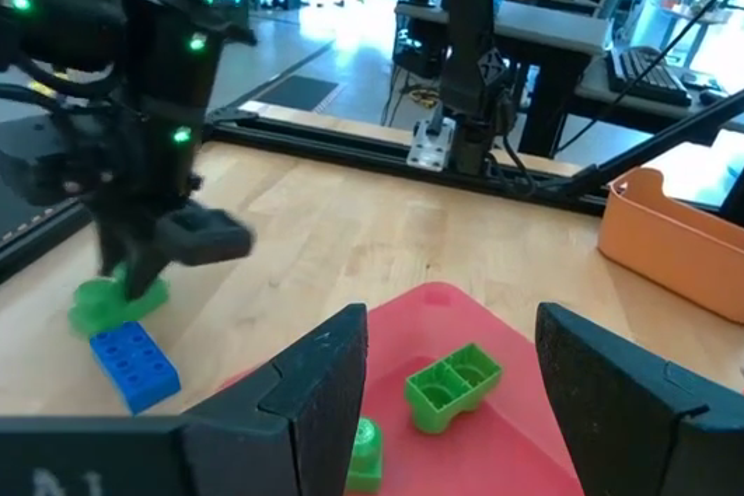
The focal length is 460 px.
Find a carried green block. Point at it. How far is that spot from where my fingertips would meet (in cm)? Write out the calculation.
Where the fingertips would meet: pixel (449, 331), depth ≈ 11.0 cm
Carried green block: pixel (449, 387), depth ≈ 30.2 cm
Forward = object depth - fingertip depth = 30.2 - 11.0 = 19.2 cm
Right of the fingertips ≈ 1.8 cm
Down from the fingertips ≈ 7.1 cm
Total distance = sqrt(forward^2 + right^2 + down^2) = sqrt(19.2^2 + 1.8^2 + 7.1^2) = 20.5 cm
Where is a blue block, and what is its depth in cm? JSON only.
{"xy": [138, 366], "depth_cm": 29.4}
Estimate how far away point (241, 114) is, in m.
0.674
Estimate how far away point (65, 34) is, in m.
0.219
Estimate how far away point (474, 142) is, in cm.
59.8
